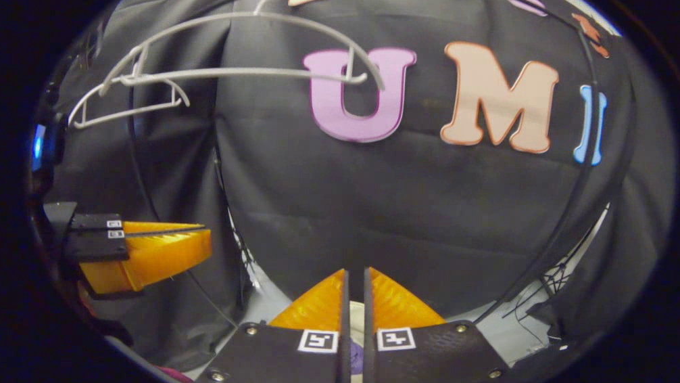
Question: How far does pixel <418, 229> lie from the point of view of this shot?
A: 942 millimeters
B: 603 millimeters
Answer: B

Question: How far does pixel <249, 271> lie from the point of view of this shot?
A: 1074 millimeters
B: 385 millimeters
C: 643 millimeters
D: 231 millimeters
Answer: A

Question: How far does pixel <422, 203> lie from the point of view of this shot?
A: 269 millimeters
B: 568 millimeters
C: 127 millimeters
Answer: B

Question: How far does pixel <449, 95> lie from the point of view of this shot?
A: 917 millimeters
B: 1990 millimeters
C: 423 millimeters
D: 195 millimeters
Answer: C

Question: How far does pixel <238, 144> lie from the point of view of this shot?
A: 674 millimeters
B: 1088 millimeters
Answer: A

